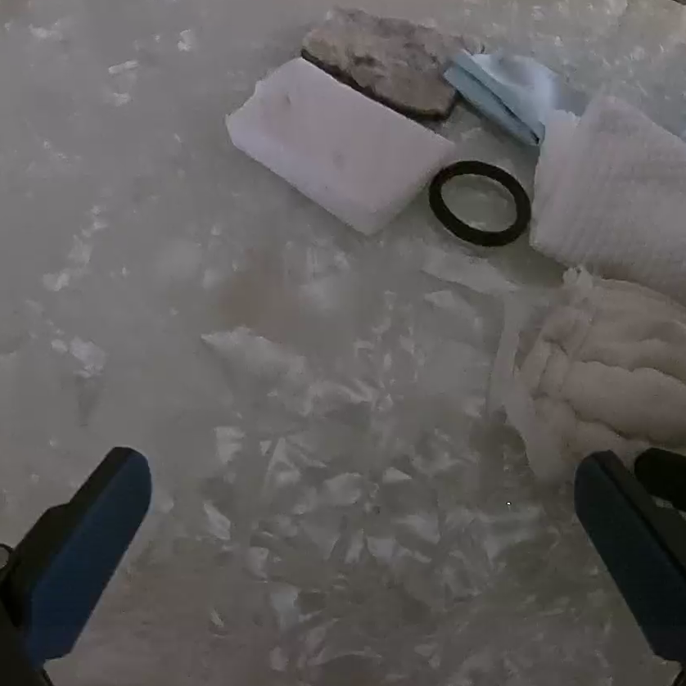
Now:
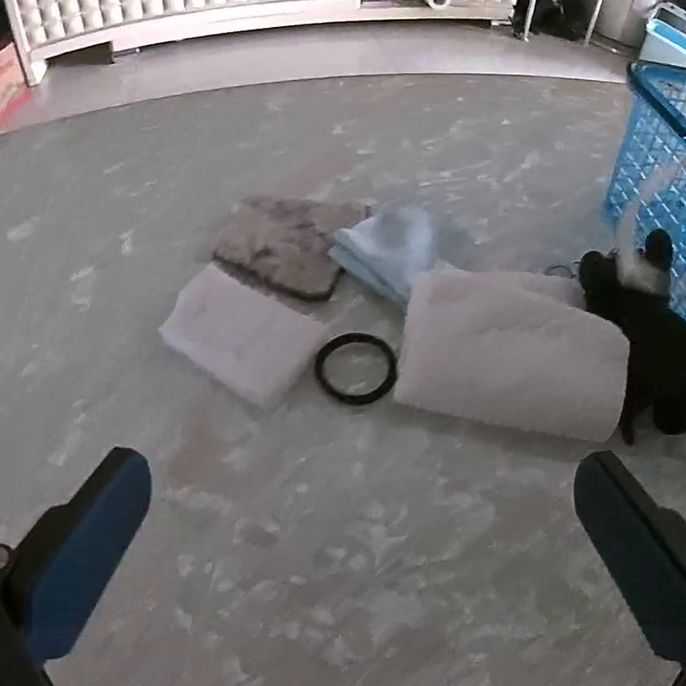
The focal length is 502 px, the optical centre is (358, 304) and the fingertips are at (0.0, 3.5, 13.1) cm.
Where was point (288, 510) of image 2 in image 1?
[386, 372]
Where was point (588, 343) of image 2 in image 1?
out of view
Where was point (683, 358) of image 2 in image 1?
out of view
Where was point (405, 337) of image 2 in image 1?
[540, 179]
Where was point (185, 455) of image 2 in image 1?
[244, 285]
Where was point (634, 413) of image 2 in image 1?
out of view
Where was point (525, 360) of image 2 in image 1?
[682, 227]
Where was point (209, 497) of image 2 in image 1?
[273, 349]
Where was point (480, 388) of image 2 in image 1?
[637, 246]
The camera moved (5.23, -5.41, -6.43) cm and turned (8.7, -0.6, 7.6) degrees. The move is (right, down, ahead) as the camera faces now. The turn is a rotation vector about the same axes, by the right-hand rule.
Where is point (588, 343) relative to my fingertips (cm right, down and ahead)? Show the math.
Same point in image 1: out of view, so can't triangulate
Depth: about 25.1 cm
Right of the camera: about 12.5 cm
Down from the camera: about 2.1 cm
Offset = (right, down, depth) - fingertips = (12.5, 2.1, 25.1) - (0.0, 3.5, 13.1) = (12.5, -1.4, 12.0) cm
If I closed now, would that point be between the fingertips? no
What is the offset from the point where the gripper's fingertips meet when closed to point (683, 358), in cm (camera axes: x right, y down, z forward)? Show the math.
Same point in image 1: out of view, so can't triangulate
Depth: about 24.1 cm
Right of the camera: about 18.4 cm
Down from the camera: about 3.1 cm
Offset = (right, down, depth) - fingertips = (18.4, 3.1, 24.1) - (0.0, 3.5, 13.1) = (18.4, -0.4, 11.0) cm
If I closed now, would that point be between the fingertips? no
